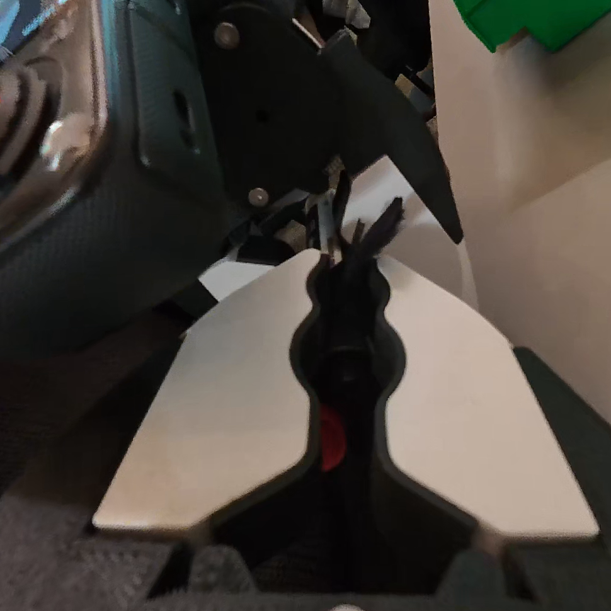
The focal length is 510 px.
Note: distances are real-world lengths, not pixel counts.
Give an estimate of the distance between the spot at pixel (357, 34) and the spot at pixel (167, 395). ~101.0 cm
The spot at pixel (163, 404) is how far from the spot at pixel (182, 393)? ~0.4 cm
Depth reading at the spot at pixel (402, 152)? ~14.3 cm
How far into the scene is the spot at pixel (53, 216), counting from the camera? ~6.1 cm
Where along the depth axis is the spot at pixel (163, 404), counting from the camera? ~8.5 cm
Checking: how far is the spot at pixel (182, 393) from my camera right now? ~8.7 cm
